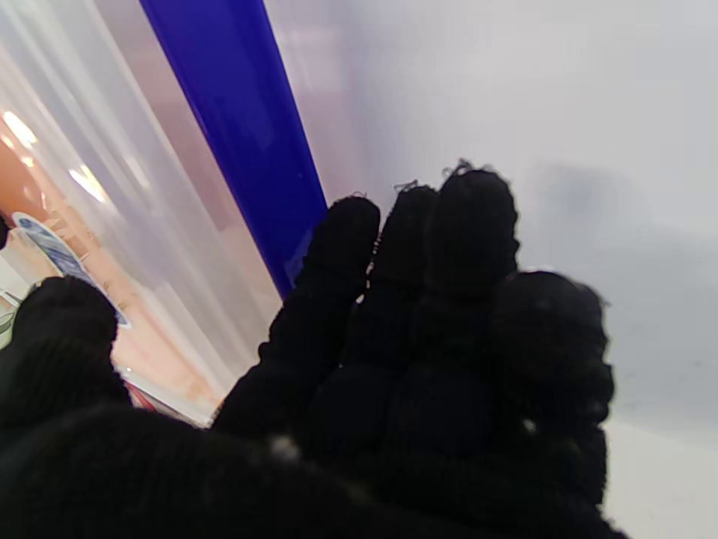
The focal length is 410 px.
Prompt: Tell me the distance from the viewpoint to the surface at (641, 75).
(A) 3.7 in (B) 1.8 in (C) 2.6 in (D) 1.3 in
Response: A

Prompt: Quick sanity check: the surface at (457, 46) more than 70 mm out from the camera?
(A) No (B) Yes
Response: B

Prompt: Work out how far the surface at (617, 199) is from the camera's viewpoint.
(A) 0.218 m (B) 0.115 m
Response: B

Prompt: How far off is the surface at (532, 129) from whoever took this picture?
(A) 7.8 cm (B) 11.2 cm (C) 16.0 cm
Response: B

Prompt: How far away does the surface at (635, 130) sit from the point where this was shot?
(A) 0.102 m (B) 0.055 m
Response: A

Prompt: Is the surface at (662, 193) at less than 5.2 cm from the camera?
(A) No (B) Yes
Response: A

